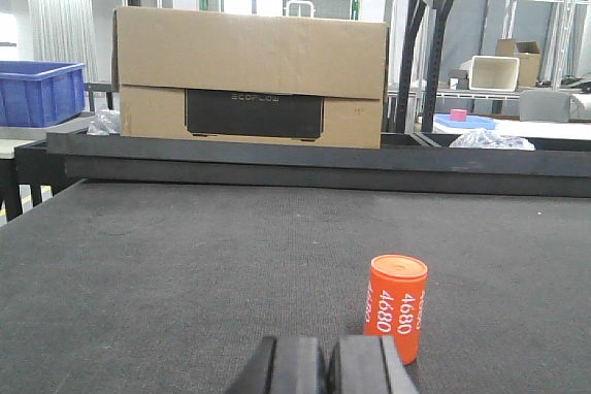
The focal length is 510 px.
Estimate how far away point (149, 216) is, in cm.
72.9
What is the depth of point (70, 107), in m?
1.53
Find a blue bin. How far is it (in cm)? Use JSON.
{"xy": [42, 93], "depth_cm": 133.2}
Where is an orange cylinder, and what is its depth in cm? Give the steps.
Pixel: (397, 284)
Endpoints: (366, 305), (422, 312)
Span in pixels = sqrt((422 - 366)^2 + (312 - 305)^2) = 56 px
Real span: about 4.3 cm
Depth = focal length * real span / span in pixels = 510 * 4.3 / 56 = 39.2 cm
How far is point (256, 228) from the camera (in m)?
0.70
